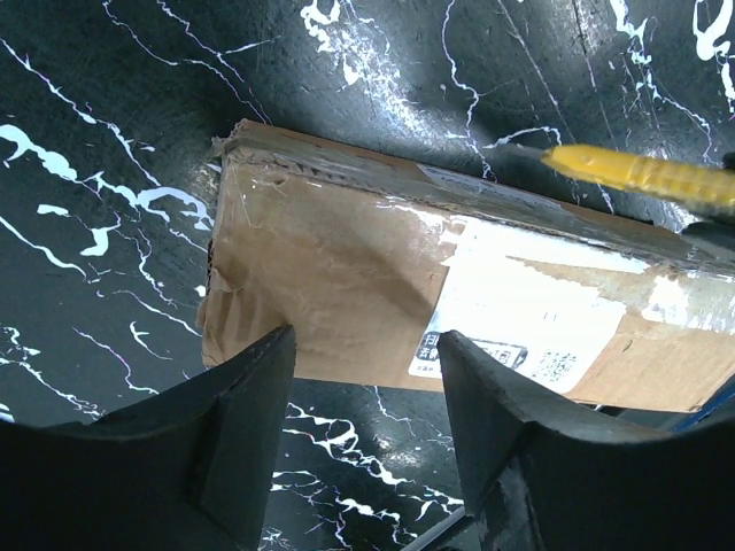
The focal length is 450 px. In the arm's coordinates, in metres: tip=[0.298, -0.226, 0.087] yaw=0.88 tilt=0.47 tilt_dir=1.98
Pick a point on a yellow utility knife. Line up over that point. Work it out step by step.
Yellow utility knife: at (705, 189)
Spot straight below the gripper: (361, 331)
Error right in the picture ≈ 0.080 m
Error up in the picture ≈ 0.055 m
Picture right, in the arm's axes = (cos(yaw), sin(yaw)) = (cos(0.88), sin(0.88)) = (0.637, 0.771)
Picture up, in the arm's axes = (-sin(yaw), cos(yaw)) = (-0.771, 0.637)
Move = error right × picture right + error up × picture up = 0.080 × (0.637, 0.771) + 0.055 × (-0.771, 0.637) = (0.009, 0.097) m
Goal = tip + move = (0.298, -0.226) + (0.009, 0.097) = (0.307, -0.129) m
Length of the move = √(0.009² + 0.097²) = 0.097 m
Lined up already (within 0.02 m)? 0.097 ≥ 0.02, so no
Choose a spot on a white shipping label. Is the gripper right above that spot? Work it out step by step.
White shipping label: at (544, 326)
Spot straight below the gripper: (361, 331)
Error right in the picture ≈ 0.070 m
Error up in the picture ≈ -0.006 m
Picture right, in the arm's axes = (cos(yaw), sin(yaw)) = (cos(0.88), sin(0.88)) = (0.637, 0.771)
Picture up, in the arm's axes = (-sin(yaw), cos(yaw)) = (-0.771, 0.637)
Move = error right × picture right + error up × picture up = 0.070 × (0.637, 0.771) + (-0.006) × (-0.771, 0.637) = (0.049, 0.050) m
Goal = tip + move = (0.298, -0.226) + (0.049, 0.050) = (0.347, -0.176) m
Length of the move = √(0.049² + 0.050²) = 0.070 m
Lined up (within 0.02 m)? 0.070 ≥ 0.02, so no
